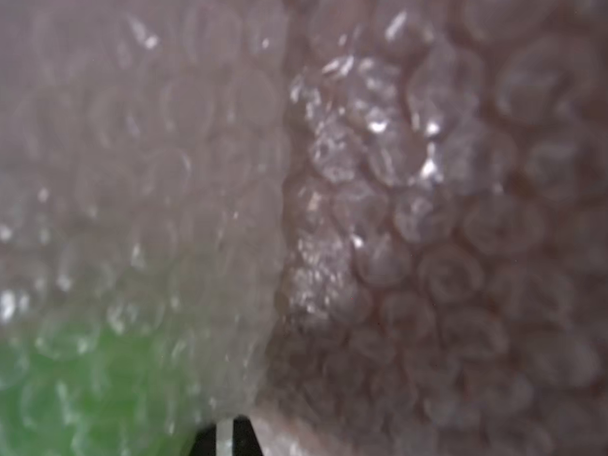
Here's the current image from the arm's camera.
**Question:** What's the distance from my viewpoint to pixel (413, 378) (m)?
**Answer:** 0.077 meters

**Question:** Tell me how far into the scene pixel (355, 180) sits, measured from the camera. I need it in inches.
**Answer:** 2.7 inches

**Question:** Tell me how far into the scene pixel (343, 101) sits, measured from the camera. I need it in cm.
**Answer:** 6.6 centimeters

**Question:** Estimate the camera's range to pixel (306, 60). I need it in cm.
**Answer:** 6.7 centimeters

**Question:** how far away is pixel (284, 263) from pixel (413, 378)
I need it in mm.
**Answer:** 37 millimeters

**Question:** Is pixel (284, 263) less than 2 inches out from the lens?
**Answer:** no

